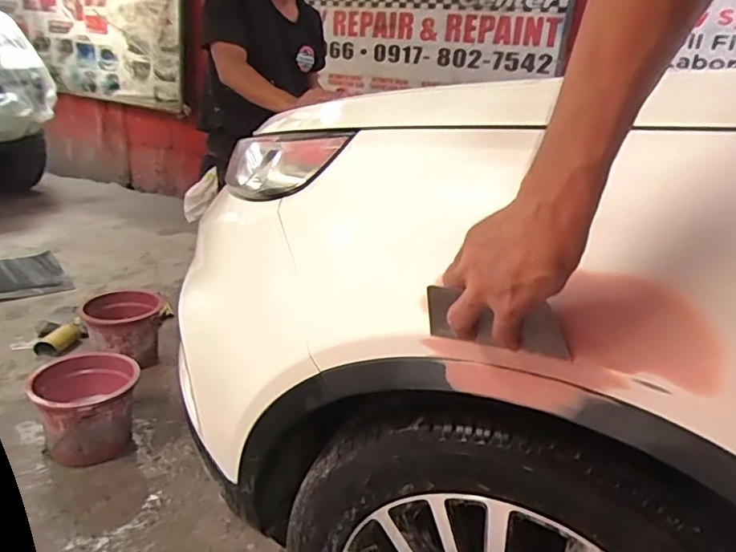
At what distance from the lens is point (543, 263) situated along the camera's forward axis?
1.402ft

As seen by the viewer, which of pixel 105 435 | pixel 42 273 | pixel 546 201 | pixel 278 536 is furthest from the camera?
pixel 42 273

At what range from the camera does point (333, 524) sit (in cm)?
76.3

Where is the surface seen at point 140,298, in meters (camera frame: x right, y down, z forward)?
(-0.729, 0.071, 1.718)

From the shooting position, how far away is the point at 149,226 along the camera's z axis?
2733 millimetres

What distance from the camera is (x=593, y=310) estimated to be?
1.681 ft

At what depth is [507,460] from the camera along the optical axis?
0.625m

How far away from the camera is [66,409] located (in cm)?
118.8

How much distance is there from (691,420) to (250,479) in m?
0.609

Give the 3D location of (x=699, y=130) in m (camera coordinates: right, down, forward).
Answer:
(0.334, -0.147, 0.539)

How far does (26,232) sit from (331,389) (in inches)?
86.71

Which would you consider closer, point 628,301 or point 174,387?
point 628,301

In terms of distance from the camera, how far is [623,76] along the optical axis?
36.9 cm

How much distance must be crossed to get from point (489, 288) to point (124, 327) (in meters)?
1.398

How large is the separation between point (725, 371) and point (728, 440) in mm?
60

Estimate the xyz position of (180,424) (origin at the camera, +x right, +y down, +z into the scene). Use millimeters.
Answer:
(-526, 415, 1498)

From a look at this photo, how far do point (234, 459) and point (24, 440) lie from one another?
2.583 feet

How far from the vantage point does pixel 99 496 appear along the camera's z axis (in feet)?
3.915

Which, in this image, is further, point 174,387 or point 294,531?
point 174,387

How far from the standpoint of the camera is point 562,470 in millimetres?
607

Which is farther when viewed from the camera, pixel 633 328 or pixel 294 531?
pixel 294 531

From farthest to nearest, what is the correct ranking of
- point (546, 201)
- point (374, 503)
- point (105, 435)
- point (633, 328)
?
1. point (105, 435)
2. point (374, 503)
3. point (633, 328)
4. point (546, 201)

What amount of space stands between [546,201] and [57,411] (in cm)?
118.7
